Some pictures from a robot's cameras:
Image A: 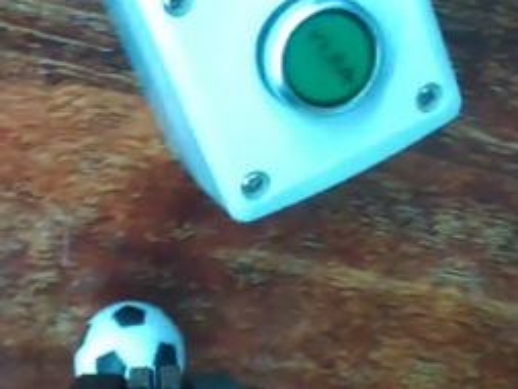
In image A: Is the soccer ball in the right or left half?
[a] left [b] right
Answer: [a] left
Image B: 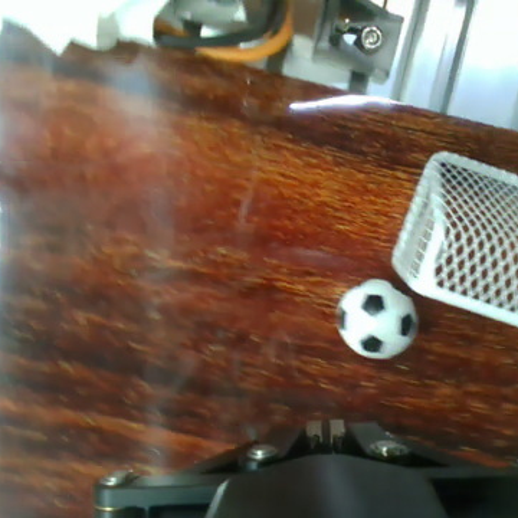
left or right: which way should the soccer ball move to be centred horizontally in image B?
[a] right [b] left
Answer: [b] left
